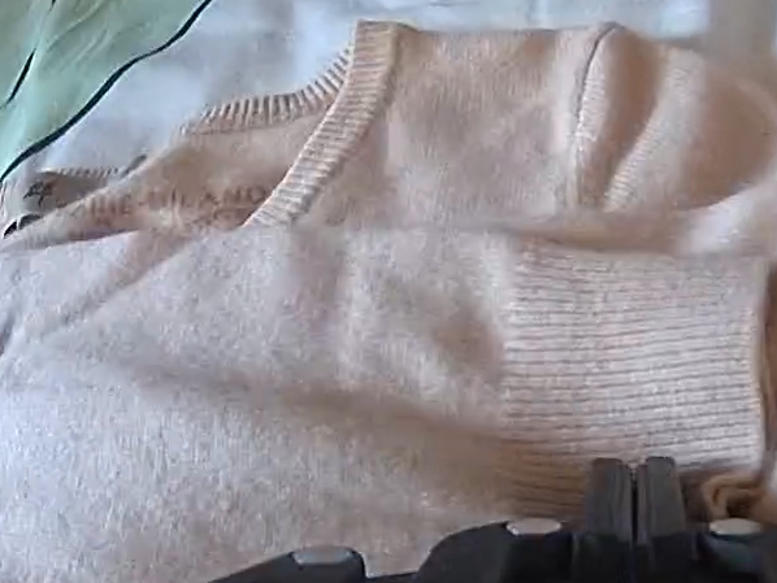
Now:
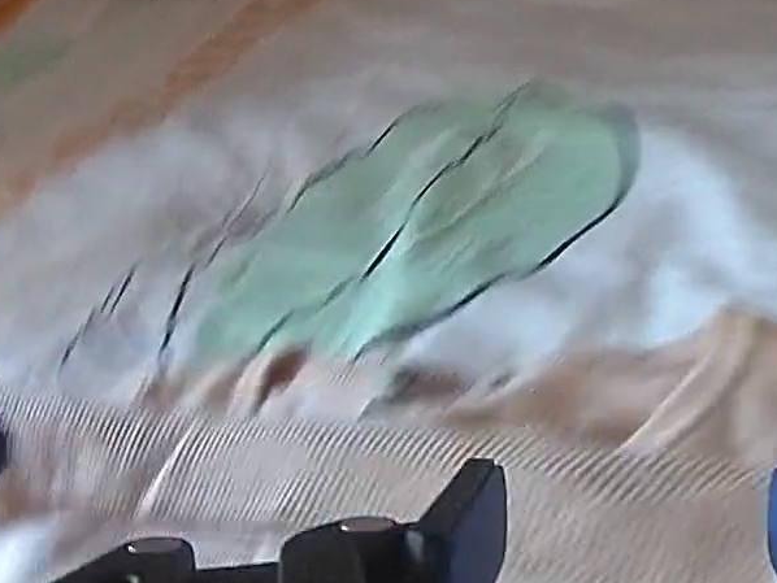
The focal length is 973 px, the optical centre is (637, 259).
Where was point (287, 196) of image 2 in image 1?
out of view
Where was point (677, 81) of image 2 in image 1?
out of view
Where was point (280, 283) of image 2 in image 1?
out of view
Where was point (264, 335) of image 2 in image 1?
out of view
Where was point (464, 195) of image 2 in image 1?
out of view
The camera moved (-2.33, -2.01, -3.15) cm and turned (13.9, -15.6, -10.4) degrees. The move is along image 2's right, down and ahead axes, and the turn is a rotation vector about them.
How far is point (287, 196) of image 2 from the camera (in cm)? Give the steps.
In image 1: out of view, so can't triangulate
Depth: about 53.1 cm
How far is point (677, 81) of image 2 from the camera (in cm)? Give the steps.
In image 1: out of view, so can't triangulate
Depth: about 51.4 cm
